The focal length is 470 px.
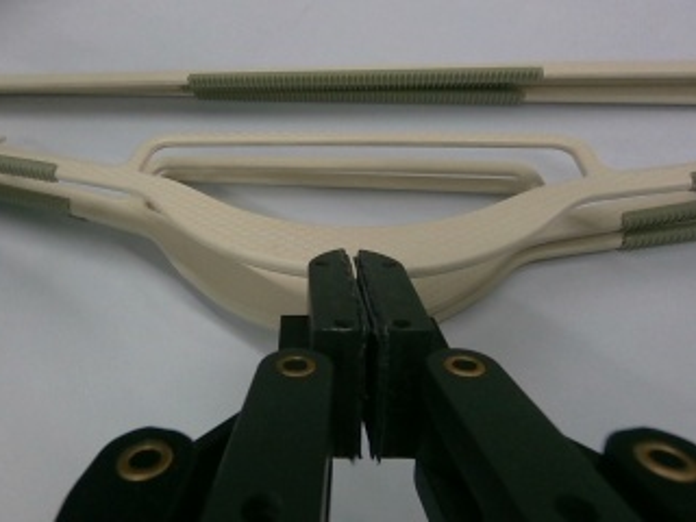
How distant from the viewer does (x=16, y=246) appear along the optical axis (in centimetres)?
17.9

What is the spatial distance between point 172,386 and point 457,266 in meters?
0.097

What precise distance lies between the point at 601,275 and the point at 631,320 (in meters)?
0.018

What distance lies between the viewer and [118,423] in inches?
5.64

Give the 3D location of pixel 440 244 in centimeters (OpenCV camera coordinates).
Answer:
(2.4, -0.4, 12.5)

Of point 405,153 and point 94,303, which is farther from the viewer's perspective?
point 405,153

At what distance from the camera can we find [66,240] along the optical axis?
180 millimetres

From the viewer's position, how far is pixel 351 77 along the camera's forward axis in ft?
0.702

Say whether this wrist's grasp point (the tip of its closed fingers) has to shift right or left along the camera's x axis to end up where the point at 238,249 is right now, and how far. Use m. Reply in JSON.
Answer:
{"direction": "left", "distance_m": 0.029}

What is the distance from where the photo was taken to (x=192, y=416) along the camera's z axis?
5.69 inches

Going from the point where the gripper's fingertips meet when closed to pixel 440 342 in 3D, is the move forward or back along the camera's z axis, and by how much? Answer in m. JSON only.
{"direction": "back", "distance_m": 0.030}

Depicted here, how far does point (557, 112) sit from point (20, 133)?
247mm

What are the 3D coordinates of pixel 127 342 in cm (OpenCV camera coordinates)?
(-7.6, 2.8, 15.7)

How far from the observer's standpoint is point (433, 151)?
0.202 m

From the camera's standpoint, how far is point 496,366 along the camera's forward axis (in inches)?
2.83

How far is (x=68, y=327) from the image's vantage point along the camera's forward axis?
160 millimetres

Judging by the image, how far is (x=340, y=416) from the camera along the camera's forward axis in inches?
3.05

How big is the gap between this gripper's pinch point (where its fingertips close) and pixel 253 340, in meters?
0.059

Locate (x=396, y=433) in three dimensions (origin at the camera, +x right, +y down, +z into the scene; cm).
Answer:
(0.8, 2.8, 7.9)

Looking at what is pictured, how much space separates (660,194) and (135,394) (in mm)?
194

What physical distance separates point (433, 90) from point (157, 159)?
126 millimetres

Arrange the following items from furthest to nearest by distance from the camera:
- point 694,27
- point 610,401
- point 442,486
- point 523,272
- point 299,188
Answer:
point 694,27 → point 299,188 → point 523,272 → point 610,401 → point 442,486

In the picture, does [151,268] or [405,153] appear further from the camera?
[405,153]

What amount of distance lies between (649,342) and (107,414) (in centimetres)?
17.3

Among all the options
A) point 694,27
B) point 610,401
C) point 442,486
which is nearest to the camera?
point 442,486

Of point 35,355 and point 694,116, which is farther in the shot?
point 694,116

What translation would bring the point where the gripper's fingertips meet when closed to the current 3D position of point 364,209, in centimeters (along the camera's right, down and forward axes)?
(0.6, -2.6, 7.3)
